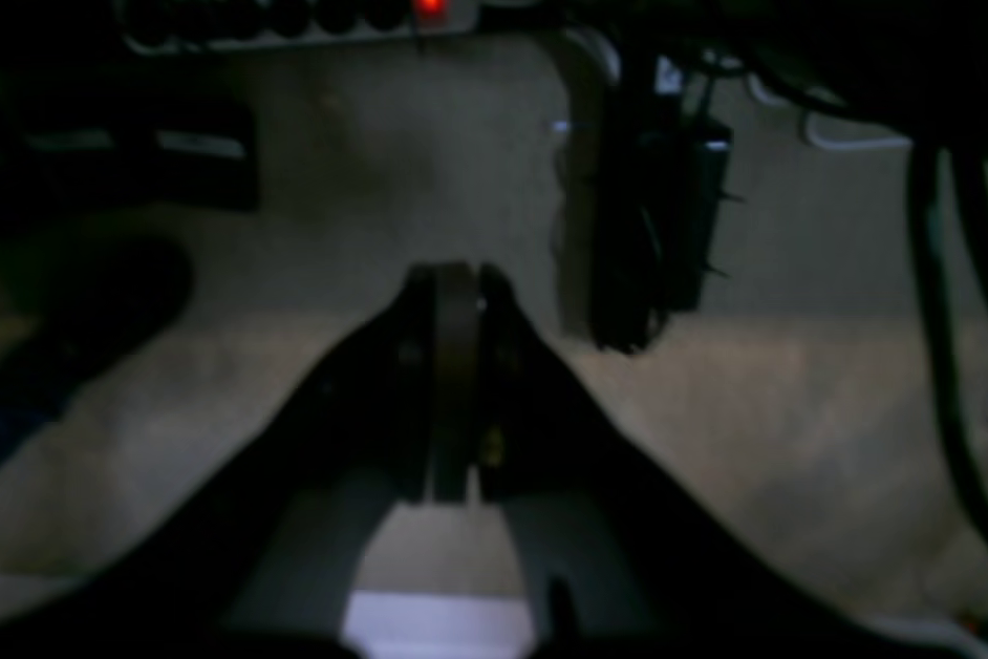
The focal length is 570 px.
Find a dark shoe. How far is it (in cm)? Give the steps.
Pixel: (122, 310)
Edges: (58, 371), (180, 248)
Apparent size = sqrt((180 - 58)**2 + (371 - 248)**2) = 173 px
Physical size ~ 20.2 cm
Depth = focal length * physical size / apparent size = 570 * 20.2 / 173 = 66.6 cm
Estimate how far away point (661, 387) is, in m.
0.793
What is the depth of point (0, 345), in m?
0.817
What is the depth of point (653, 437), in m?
0.832
